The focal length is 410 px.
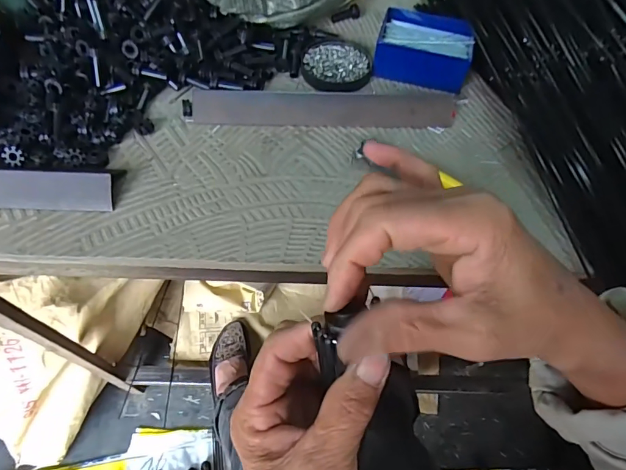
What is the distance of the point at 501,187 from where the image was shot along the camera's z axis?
1.397 feet

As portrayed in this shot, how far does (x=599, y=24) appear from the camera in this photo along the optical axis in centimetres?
44.2

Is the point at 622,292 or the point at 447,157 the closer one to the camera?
the point at 622,292

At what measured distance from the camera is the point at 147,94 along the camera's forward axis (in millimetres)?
469

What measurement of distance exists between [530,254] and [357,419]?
95 millimetres

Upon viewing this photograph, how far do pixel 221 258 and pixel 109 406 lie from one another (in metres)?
0.90

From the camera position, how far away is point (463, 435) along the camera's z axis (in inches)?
40.06

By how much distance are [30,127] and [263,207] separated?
0.808ft

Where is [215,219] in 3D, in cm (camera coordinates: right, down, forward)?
(-9.1, -1.5, 38.4)

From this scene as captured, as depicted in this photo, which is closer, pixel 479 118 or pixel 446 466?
pixel 479 118

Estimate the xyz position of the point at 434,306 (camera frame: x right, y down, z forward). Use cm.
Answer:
(4.5, 2.7, 15.3)

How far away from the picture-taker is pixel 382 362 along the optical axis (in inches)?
6.96

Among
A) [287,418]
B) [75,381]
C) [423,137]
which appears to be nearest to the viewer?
[287,418]

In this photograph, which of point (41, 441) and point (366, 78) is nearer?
point (366, 78)

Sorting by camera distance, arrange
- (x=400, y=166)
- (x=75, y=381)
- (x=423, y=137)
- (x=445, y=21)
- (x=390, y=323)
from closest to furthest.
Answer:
1. (x=390, y=323)
2. (x=400, y=166)
3. (x=423, y=137)
4. (x=445, y=21)
5. (x=75, y=381)

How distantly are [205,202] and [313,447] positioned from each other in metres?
0.28

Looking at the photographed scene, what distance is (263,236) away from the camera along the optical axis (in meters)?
0.38

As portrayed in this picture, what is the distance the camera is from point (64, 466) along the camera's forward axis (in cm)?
97.9

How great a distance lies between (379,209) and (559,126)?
369mm

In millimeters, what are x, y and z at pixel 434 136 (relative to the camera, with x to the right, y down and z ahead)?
(136, -110, 458)

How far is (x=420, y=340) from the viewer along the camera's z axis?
150mm

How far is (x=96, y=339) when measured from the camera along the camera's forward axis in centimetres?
86.5

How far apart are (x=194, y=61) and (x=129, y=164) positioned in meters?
0.14
